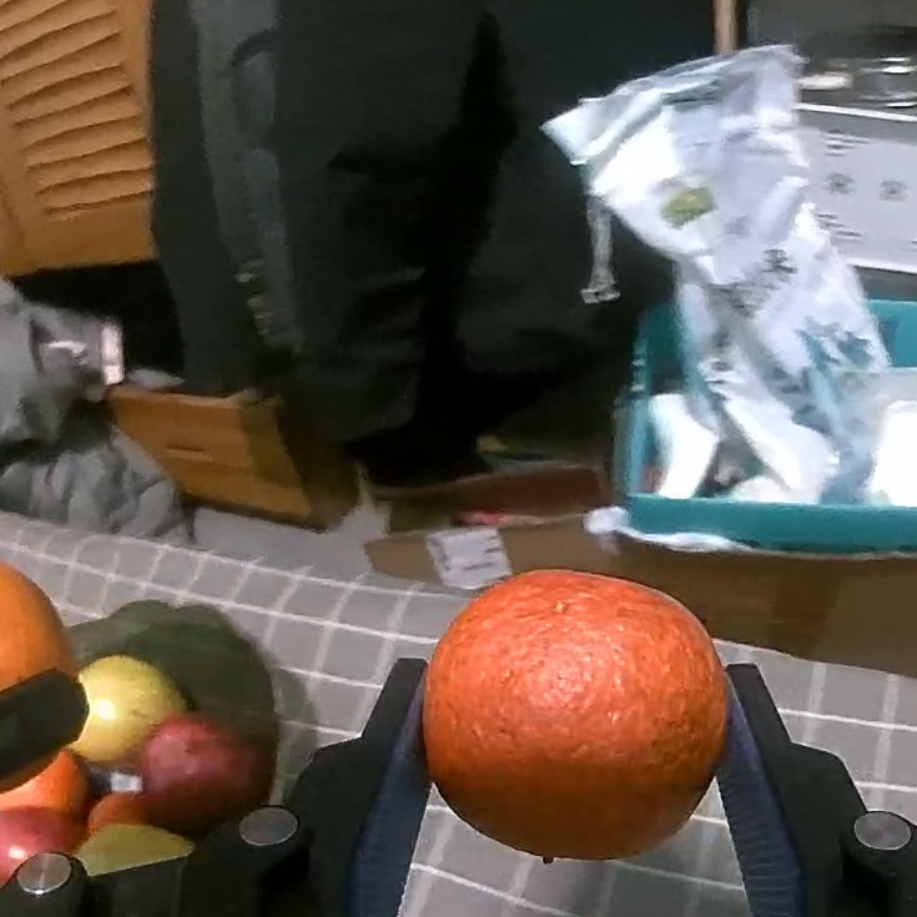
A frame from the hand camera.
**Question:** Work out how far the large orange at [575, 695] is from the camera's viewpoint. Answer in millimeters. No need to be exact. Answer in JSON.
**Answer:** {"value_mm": 94}

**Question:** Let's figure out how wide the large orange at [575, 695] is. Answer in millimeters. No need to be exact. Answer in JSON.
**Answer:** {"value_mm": 40}

